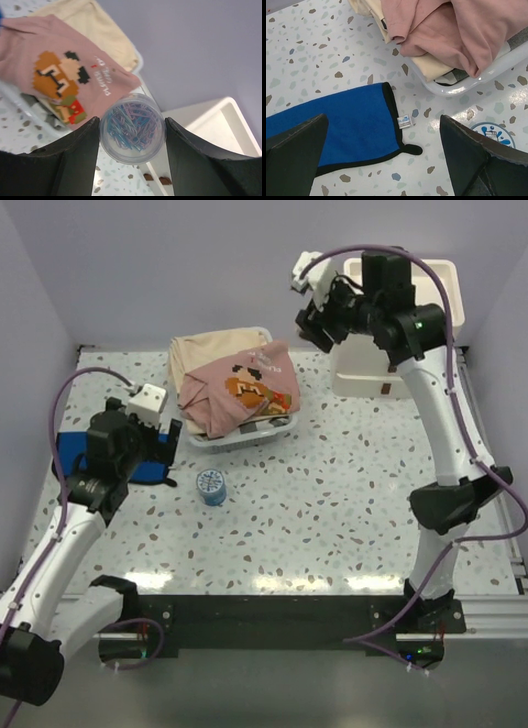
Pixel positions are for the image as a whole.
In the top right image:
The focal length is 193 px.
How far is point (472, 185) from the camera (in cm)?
8.8
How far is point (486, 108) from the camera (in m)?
0.334
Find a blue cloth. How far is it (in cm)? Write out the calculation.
Pixel: (341, 120)
Endpoints: (324, 96), (339, 169)
Apparent span = sqrt((339 - 324)**2 + (169 - 96)**2) = 75 px
Real span ~ 14.1 cm
Distance from the camera = focal length * real span / apparent span = 193 * 14.1 / 75 = 36.3 cm
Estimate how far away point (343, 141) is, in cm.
35.6
